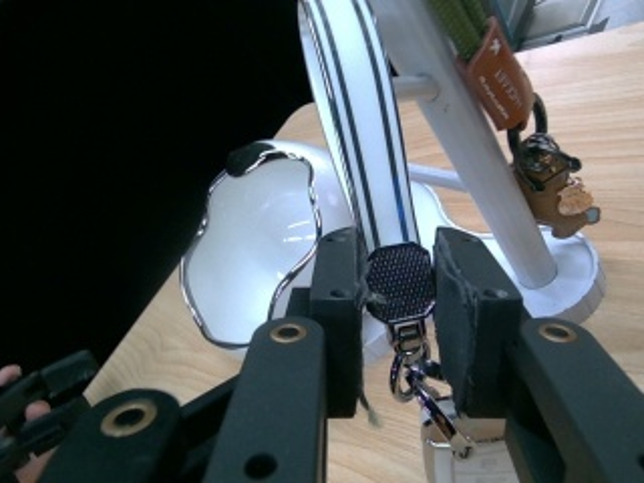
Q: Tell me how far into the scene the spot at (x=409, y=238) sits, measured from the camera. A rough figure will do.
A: Approximately 99 millimetres.
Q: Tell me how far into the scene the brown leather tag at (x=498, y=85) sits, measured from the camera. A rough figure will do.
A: Approximately 139 millimetres.
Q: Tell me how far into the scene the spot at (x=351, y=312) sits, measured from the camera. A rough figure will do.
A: Approximately 76 millimetres.
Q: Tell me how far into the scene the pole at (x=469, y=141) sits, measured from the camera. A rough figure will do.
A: Approximately 157 millimetres.
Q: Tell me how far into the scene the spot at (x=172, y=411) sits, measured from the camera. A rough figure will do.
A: Approximately 60 millimetres.
